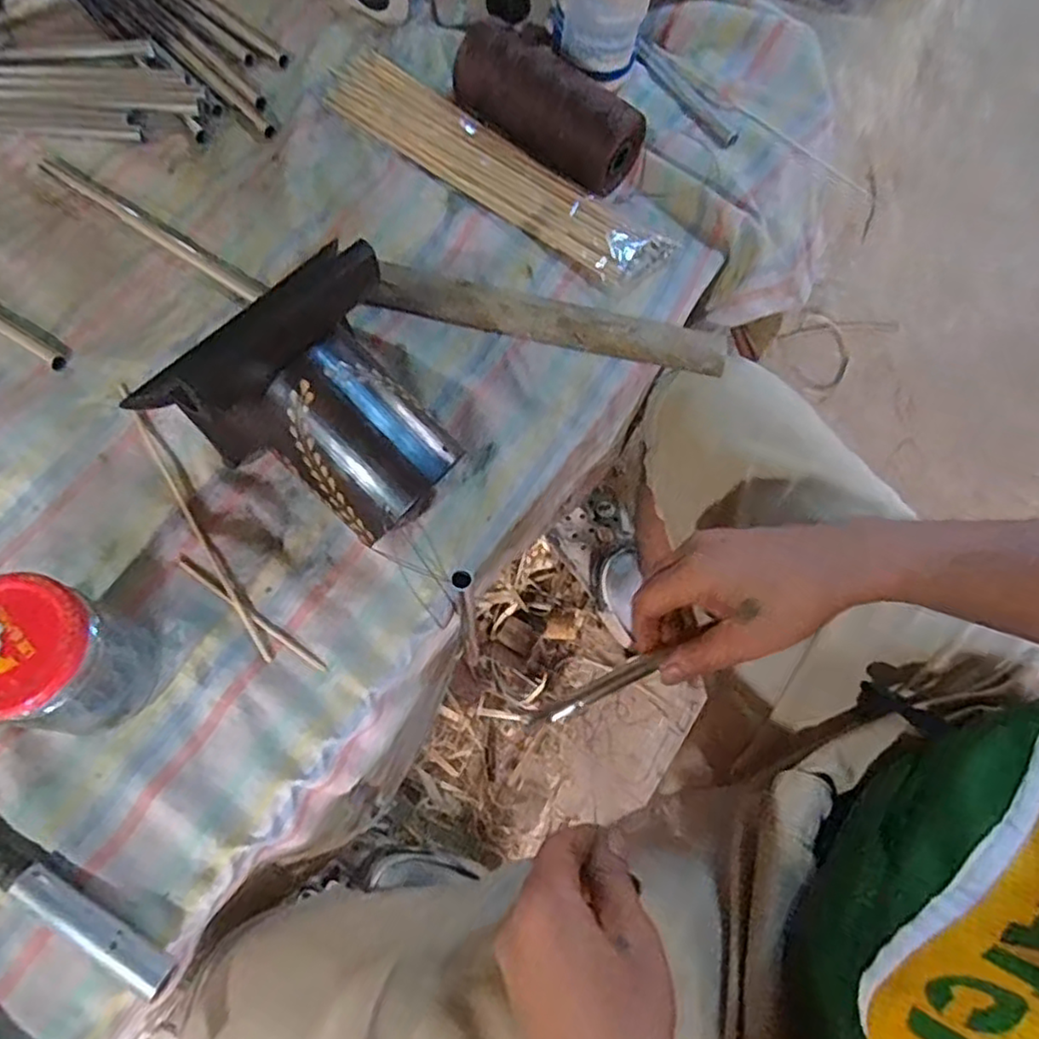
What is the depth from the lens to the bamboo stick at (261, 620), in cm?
39.6
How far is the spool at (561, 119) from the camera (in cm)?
52.5
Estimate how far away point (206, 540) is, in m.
0.41
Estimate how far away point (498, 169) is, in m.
0.52
